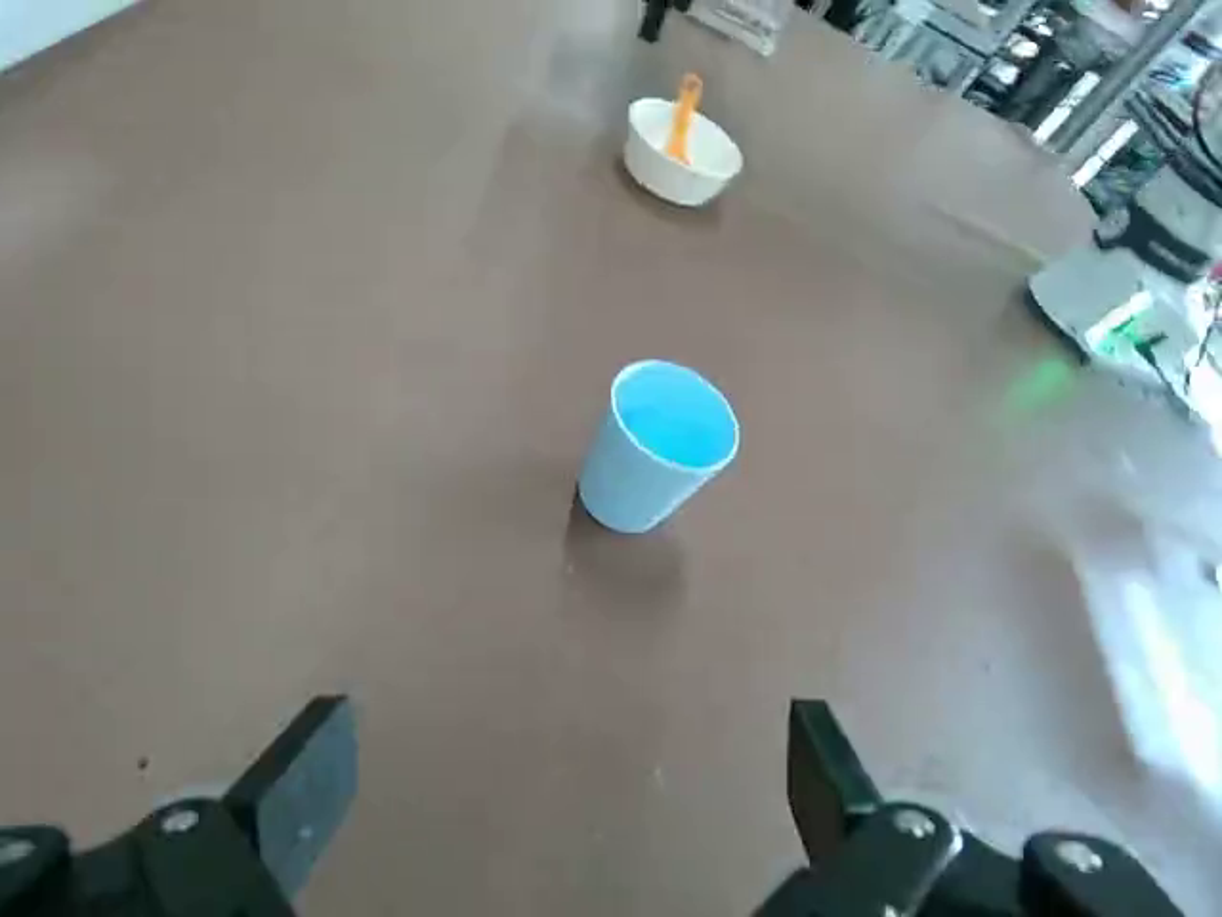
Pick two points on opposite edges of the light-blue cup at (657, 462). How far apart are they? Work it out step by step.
Actual span: about 10.0 cm
Opposite edges: (634, 531), (691, 368)
Apparent span = sqrt((691 - 634)^2 + (531 - 368)^2) = 173 px
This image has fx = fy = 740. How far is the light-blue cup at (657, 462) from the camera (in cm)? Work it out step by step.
Distance from the camera = focal length * actual span / apparent span = 740 * 10.0 / 173 = 42.8 cm
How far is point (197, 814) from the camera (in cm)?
9.8
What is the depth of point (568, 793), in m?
0.348
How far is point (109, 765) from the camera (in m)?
0.288
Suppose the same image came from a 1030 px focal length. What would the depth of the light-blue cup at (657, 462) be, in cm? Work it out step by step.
Distance from the camera = focal length * actual span / apparent span = 1030 * 10.0 / 173 = 59.5 cm
